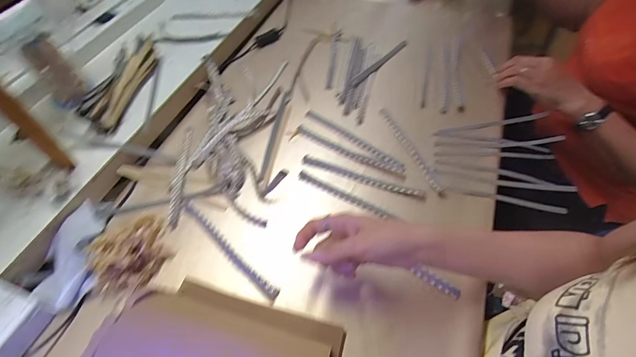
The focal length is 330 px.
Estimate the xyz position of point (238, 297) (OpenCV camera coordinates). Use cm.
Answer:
(-9.7, 14.6, 40.4)

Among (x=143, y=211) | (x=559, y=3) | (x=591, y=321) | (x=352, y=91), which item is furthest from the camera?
(x=559, y=3)

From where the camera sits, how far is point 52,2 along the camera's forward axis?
2.215 ft

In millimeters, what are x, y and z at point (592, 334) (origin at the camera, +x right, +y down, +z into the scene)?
(174, 99, 210)

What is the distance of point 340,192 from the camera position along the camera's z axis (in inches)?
19.22

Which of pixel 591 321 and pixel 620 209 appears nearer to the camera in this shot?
pixel 591 321

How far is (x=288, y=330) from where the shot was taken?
0.37 metres

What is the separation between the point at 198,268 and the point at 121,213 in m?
0.16

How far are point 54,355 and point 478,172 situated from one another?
610 mm

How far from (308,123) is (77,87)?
0.39m

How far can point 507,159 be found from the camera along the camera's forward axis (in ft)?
1.70

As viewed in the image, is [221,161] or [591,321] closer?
[591,321]

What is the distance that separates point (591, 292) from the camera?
22.9 centimetres

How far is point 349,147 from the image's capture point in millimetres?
535

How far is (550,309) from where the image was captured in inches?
9.57

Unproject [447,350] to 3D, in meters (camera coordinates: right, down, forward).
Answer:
(0.149, 0.199, 0.381)

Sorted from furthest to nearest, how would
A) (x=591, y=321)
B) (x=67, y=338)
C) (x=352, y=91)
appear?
(x=352, y=91), (x=67, y=338), (x=591, y=321)

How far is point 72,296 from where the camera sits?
405mm

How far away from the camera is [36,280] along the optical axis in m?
0.43

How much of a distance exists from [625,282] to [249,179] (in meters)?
0.43

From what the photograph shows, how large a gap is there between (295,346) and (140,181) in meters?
0.34

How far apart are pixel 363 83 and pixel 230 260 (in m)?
0.39

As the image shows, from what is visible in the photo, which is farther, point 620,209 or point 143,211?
point 620,209
